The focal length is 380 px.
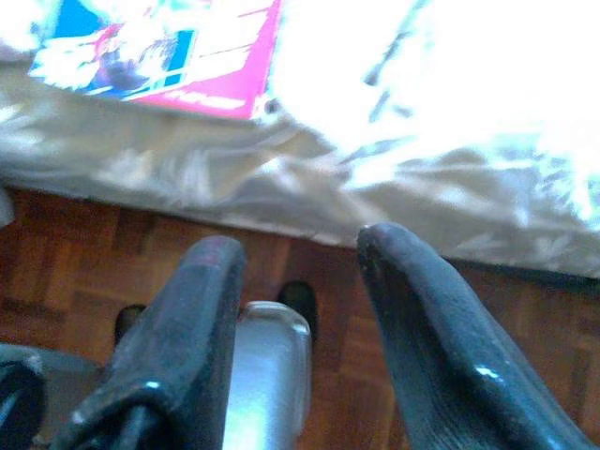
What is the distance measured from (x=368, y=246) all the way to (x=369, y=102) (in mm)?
188

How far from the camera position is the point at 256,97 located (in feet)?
0.80

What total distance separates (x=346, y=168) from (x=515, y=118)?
0.12 m

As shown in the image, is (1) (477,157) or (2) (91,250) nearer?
(1) (477,157)

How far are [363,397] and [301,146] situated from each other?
56.4 cm

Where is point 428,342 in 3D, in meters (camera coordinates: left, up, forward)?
(-0.022, -0.020, 0.063)

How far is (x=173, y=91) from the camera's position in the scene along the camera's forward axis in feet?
0.82

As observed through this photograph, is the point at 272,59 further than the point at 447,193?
No

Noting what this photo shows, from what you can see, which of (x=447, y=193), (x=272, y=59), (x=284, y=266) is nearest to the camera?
(x=272, y=59)

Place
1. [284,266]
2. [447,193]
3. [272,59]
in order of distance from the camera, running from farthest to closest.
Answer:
[284,266] > [447,193] > [272,59]

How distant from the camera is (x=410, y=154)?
277 millimetres

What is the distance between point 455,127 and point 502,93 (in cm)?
3.6

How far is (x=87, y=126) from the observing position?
298 millimetres

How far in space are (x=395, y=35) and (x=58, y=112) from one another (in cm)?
25.9

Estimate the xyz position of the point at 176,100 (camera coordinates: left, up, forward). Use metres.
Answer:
(0.081, 0.081, 0.251)

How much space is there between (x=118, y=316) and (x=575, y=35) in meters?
0.72

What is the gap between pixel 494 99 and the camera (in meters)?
0.25

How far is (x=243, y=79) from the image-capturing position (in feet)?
0.80

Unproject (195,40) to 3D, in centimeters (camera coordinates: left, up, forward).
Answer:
(6.8, 11.9, 24.7)

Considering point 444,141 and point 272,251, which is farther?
point 272,251

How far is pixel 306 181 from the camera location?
30.5 cm

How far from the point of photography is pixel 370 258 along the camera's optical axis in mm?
95

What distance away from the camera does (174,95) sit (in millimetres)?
250
